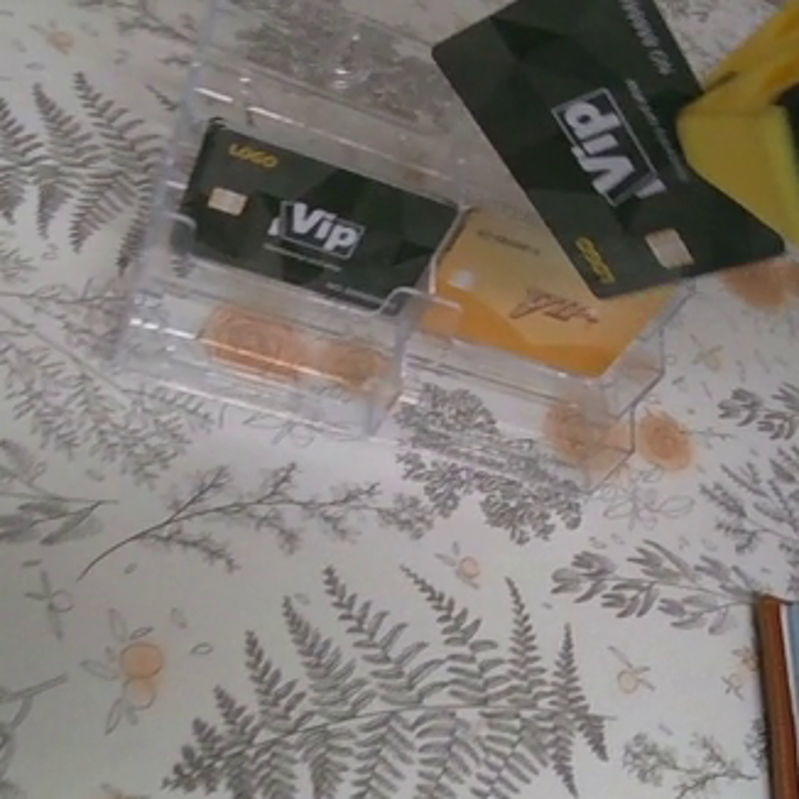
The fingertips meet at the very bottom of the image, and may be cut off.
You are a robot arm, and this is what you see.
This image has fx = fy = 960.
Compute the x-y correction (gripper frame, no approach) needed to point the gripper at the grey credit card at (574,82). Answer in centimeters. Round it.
right by 5, then up by 5
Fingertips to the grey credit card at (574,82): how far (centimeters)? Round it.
18
